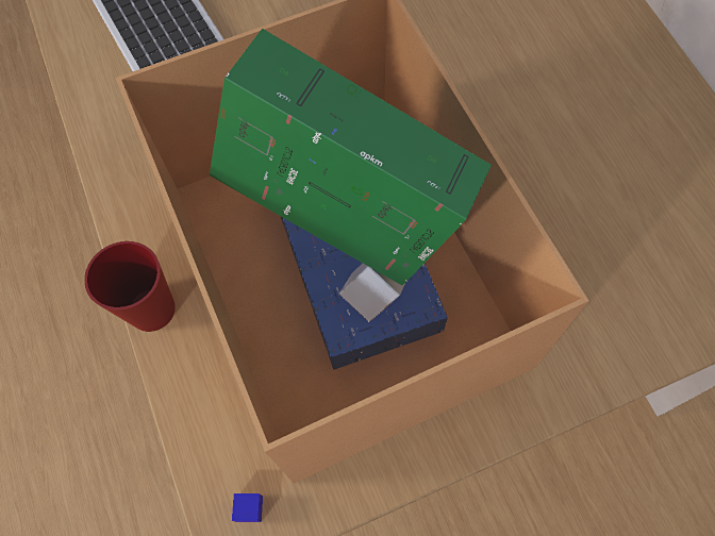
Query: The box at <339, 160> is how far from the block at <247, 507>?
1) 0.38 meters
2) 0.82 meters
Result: 1
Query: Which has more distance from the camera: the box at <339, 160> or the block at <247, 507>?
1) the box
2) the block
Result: 2
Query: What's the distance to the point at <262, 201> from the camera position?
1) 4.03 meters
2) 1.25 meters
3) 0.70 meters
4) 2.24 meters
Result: 3
